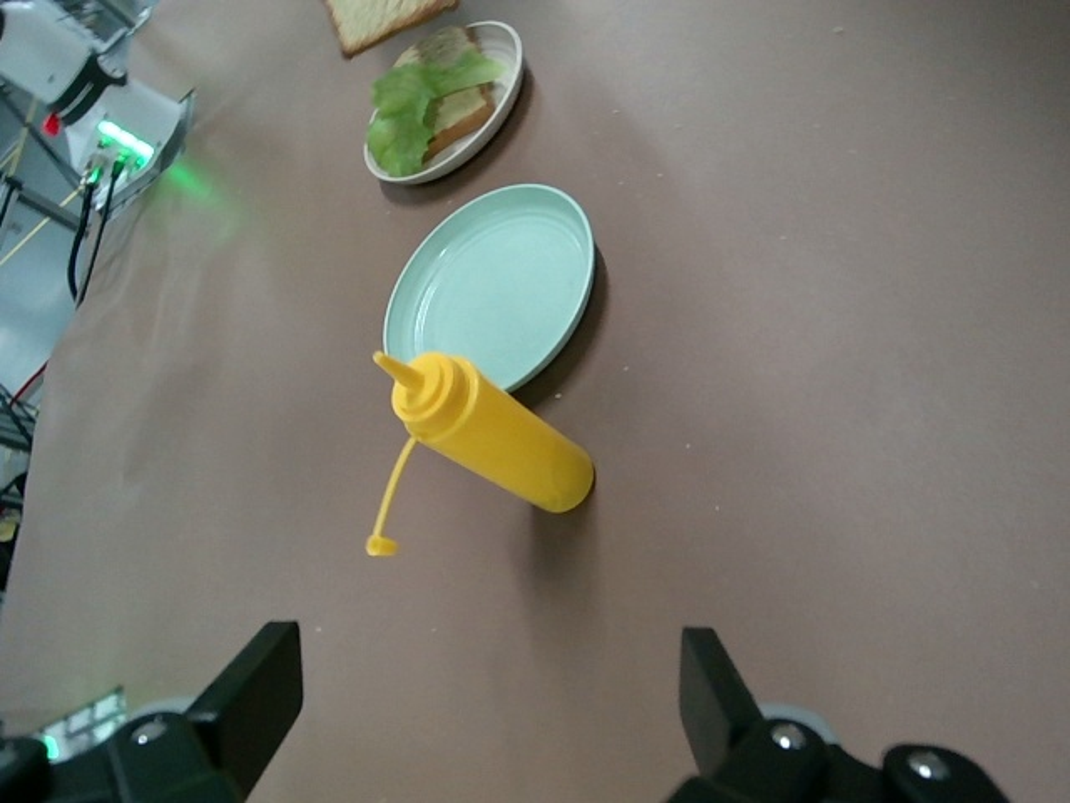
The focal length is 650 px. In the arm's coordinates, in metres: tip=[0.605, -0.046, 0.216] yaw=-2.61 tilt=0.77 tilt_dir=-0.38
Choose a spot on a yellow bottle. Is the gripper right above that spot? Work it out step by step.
Yellow bottle: at (455, 410)
Spot straight below the gripper: (731, 680)
Offset right in the image ~ -0.077 m
Offset up in the image ~ 0.117 m
Image right, in the arm's axes = (cos(yaw), sin(yaw)) = (cos(-2.61), sin(-2.61)) = (-0.862, -0.507)
Image up, in the arm's axes = (-sin(yaw), cos(yaw)) = (0.507, -0.862)
Move = offset right * image right + offset up * image up = -0.077 * (-0.862, -0.507) + 0.117 * (0.507, -0.862) = (0.126, -0.062) m
Target = tip + move = (0.605, -0.046) + (0.126, -0.062) = (0.731, -0.108) m
Length of the move = sqrt(0.126**2 + (-0.062)**2) = 0.140 m
Lined up (within 0.02 m)? 0.140 >= 0.02, so no
